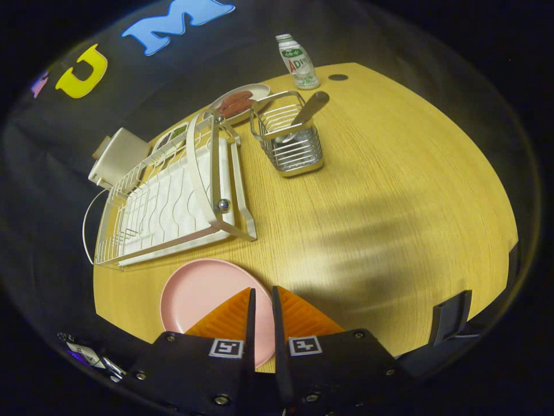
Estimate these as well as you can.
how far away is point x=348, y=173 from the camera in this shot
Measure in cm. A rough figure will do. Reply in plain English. Depth: 24 centimetres.
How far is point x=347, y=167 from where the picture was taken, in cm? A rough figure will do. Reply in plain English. About 24 centimetres from the camera.
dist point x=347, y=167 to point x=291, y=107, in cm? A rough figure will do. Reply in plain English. roughly 23 centimetres
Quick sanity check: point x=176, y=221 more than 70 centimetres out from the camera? No.
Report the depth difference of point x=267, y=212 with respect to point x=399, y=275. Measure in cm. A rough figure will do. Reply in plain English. Roughly 10 centimetres farther from the camera.
